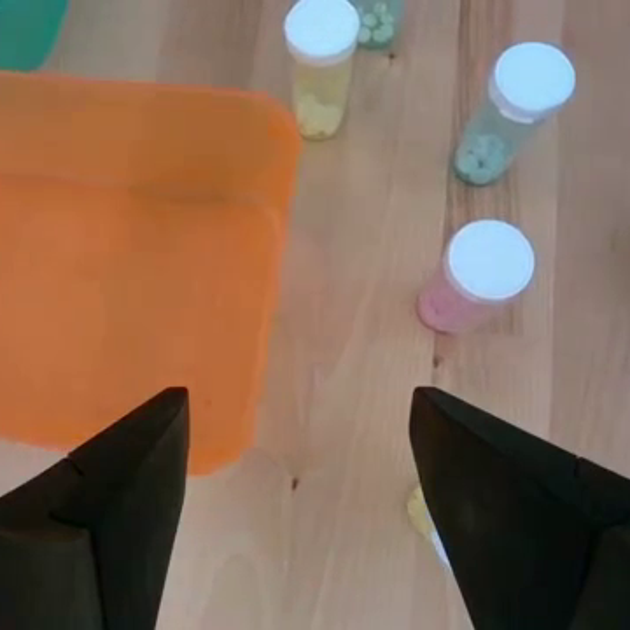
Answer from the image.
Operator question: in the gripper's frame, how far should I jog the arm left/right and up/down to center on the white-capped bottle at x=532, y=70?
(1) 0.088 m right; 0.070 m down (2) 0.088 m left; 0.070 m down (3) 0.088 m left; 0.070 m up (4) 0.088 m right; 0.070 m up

(4) 0.088 m right; 0.070 m up

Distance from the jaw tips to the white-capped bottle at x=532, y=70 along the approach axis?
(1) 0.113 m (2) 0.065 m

(1) 0.113 m

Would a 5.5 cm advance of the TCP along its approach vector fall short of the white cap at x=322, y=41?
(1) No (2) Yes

(2) Yes

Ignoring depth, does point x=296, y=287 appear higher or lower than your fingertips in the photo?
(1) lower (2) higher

(2) higher

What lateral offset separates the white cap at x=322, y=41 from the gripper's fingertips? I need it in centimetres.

1.7 cm right

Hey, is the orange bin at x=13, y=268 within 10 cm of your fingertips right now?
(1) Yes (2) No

(2) No

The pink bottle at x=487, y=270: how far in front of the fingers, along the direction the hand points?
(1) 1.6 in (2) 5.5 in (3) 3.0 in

(3) 3.0 in

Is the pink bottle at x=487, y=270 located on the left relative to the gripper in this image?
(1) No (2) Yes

(1) No

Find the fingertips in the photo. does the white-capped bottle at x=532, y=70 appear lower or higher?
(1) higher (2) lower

(1) higher

